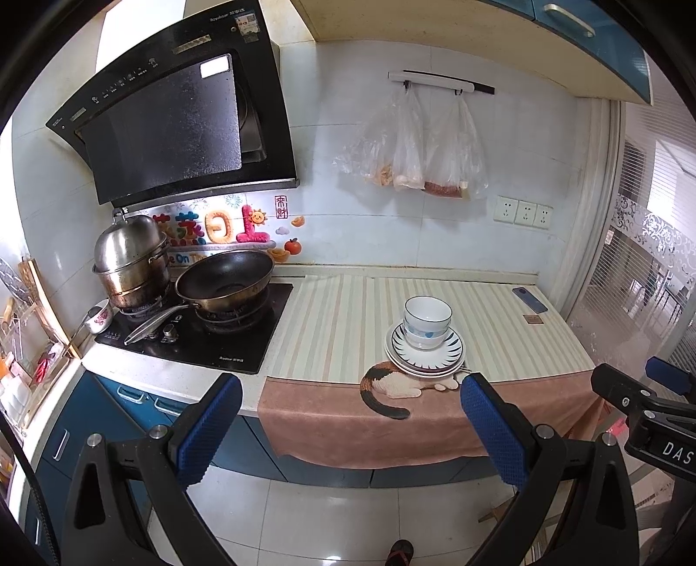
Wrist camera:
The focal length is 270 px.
Operator: How far back from the lens is pixel 436,325? Answer in centimetres.
Robot: Somewhere near 54.2 cm.
Operator: So how far away from us is the steel pot located at 131,261 in this picture? Answer in centimetres.
Robot: The depth is 58.8 cm.
Operator: How far is the dark wok located at 226,281 located from the worktop located at 339,314? Answer in centimetres.
Robot: I get 36.7 cm.
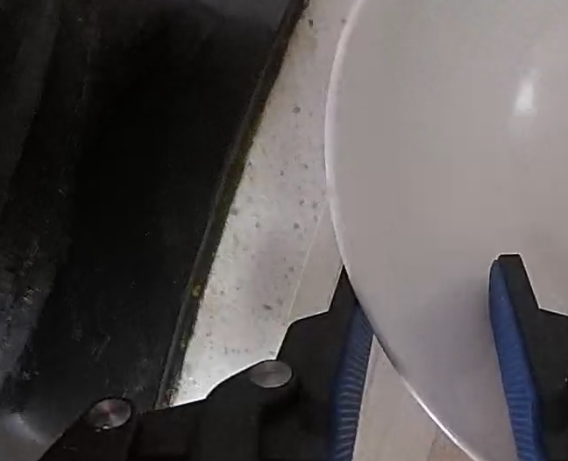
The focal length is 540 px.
Operator: How far back from the lens is pixel 552,94? Answer in centimetres.
Robot: Somewhere near 14.3 cm.
Operator: So how far away from us is pixel 177,434 in this picture? Answer in centimetres.
Robot: The depth is 8.2 cm.
Operator: How far is pixel 546,343 located from pixel 443,450? Answer in centimetres.
Robot: I get 7.6 cm.
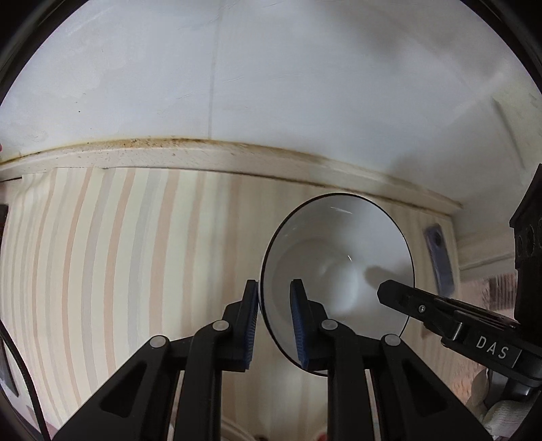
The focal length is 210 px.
Operator: How far back from the lens is pixel 219,330? Answer in centimetres.
Robot: Somewhere near 7.2 cm.
Operator: So how far away from us is the stained cream speckled backsplash ledge located at 190,157 in this picture? Answer in centimetres.
Robot: The depth is 24.4 cm.
Operator: How far is the stained cream speckled backsplash ledge located at 190,157 located from the bowl located at 338,257? Answer in centimetres.
Robot: I get 21.3 cm.
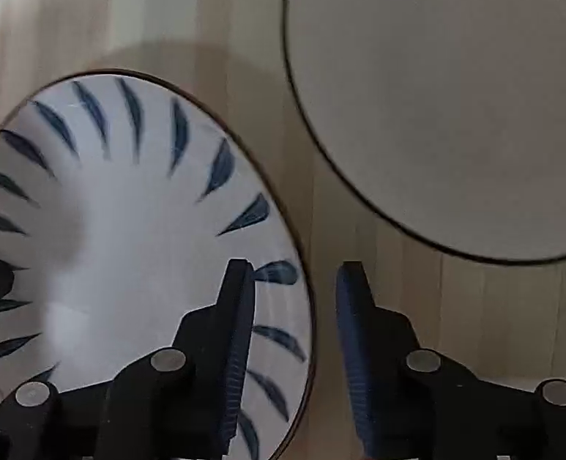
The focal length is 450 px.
Operator: How far back from the lens is the blue-leaf bowl located at 143,269? Answer in centimetres.
Robot: Somewhere near 18.6 cm.
Operator: So how far away from us is pixel 126,42 in this picture? Answer in centimetres.
Robot: The depth is 17.8 cm.
Operator: How far is the plain white bowl located at 499,50 located from pixel 47,155? Answer in centimetres.
Robot: I get 19.1 cm.
